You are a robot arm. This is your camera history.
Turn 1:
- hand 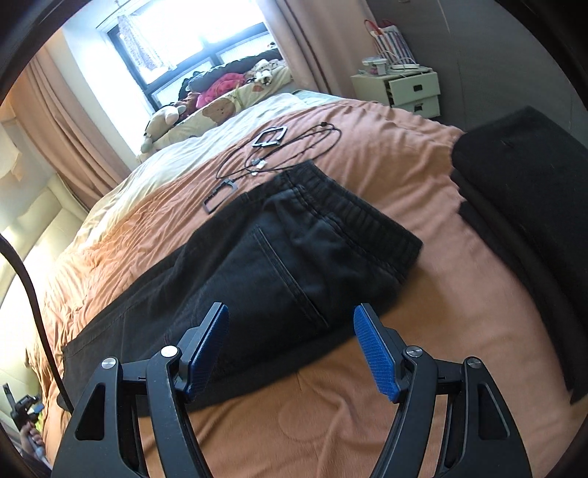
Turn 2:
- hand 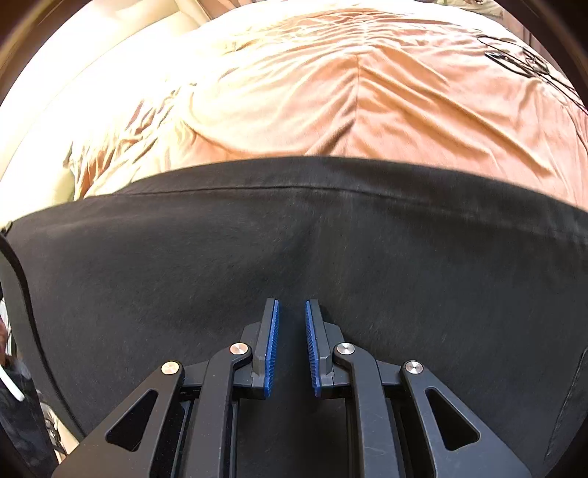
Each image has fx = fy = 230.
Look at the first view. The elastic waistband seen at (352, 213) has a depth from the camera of 21.9cm.
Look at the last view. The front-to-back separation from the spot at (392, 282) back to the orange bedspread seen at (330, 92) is 11.7cm.
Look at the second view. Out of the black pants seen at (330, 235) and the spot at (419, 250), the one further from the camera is the black pants seen at (330, 235).
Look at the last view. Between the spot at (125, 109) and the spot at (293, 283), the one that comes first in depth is the spot at (293, 283).
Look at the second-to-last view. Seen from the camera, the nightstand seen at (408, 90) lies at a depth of 95.9cm.
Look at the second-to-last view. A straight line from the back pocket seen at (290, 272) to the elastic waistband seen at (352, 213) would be 8.3cm long.
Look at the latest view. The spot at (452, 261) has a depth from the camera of 11.3cm.
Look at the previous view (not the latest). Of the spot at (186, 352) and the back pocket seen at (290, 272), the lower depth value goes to the spot at (186, 352).
